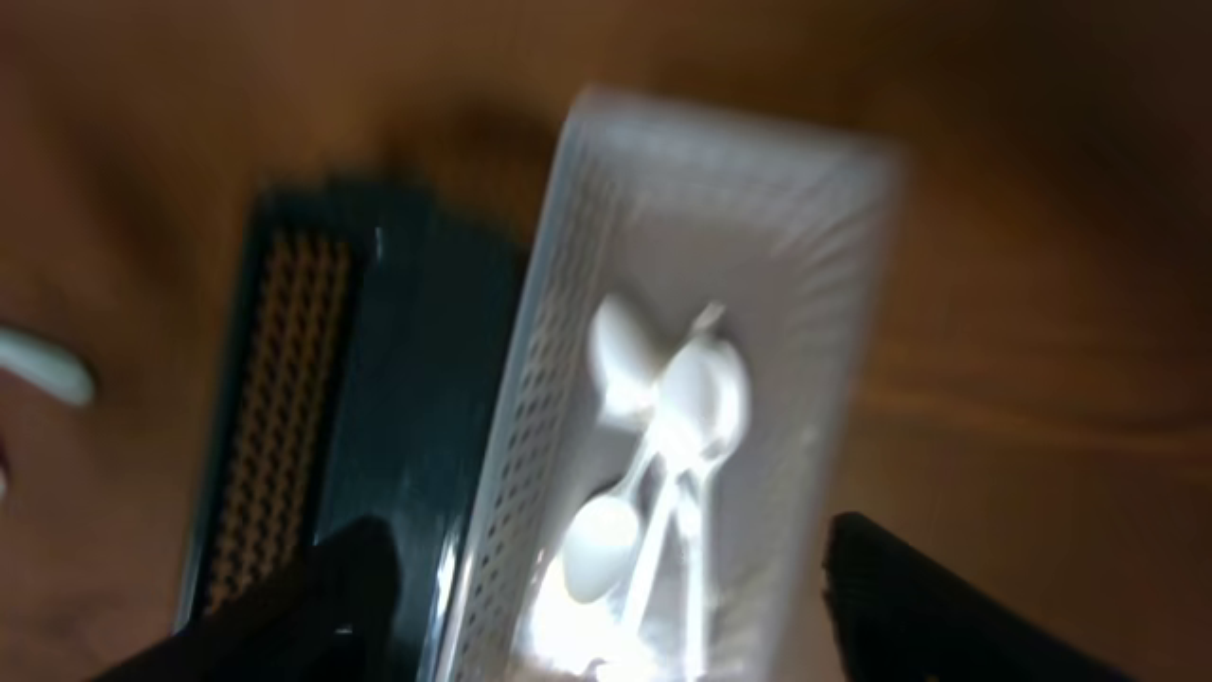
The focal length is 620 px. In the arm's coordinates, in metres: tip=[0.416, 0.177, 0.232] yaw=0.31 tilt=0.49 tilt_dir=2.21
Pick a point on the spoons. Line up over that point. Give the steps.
Spoons: pixel (661, 446)
Going straight down, the gripper lands at: (678, 419)
Error right in the picture ≈ -0.009 m
Error up in the picture ≈ -0.015 m
Picture right, in the arm's axes = (cos(yaw), sin(yaw)) = (cos(0.31), sin(0.31)) = (0.952, 0.305)
Picture up, in the arm's axes = (-sin(yaw), cos(yaw)) = (-0.305, 0.952)
Move = error right × picture right + error up × picture up = -0.009 × (0.952, 0.305) + (-0.015) × (-0.305, 0.952) = (-0.004, -0.017) m
New position = tip + move = (0.416, 0.177) + (-0.004, -0.017) = (0.412, 0.160) m
Distance to move = √((-0.004)² + (-0.017)²) = 0.017 m
Already lined up (within 0.02 m)? 0.017 < 0.02, so yes
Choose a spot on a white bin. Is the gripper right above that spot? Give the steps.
White bin: pixel (845, 324)
Going straight down, the gripper lands at: (678, 419)
Error right in the picture ≈ 0.086 m
Error up in the picture ≈ 0.050 m
Picture right, in the arm's axes = (cos(yaw), sin(yaw)) = (cos(0.31), sin(0.31)) = (0.952, 0.305)
Picture up, in the arm's axes = (-sin(yaw), cos(yaw)) = (-0.305, 0.952)
Move = error right × picture right + error up × picture up = 0.086 × (0.952, 0.305) + 0.050 × (-0.305, 0.952) = (0.067, 0.074) m
New position = tip + move = (0.416, 0.177) + (0.067, 0.074) = (0.483, 0.251) m
Distance to move = √(0.067² + 0.074²) = 0.100 m
Lined up (within 0.02 m)? 0.100 ≥ 0.02, so no
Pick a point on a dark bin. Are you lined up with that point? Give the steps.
Dark bin: pixel (379, 379)
Going straight down, the gripper lands at: (678, 419)
Error right in the picture ≈ -0.171 m
Error up in the picture ≈ 0.020 m
Picture right, in the arm's axes = (cos(yaw), sin(yaw)) = (cos(0.31), sin(0.31)) = (0.952, 0.305)
Picture up, in the arm's axes = (-sin(yaw), cos(yaw)) = (-0.305, 0.952)
Move = error right × picture right + error up × picture up = -0.171 × (0.952, 0.305) + 0.020 × (-0.305, 0.952) = (-0.169, -0.033) m
New position = tip + move = (0.416, 0.177) + (-0.169, -0.033) = (0.247, 0.144) m
Distance to move = √((-0.169)² + (-0.033)²) = 0.172 m
Lined up (within 0.02 m)? 0.172 ≥ 0.02, so no
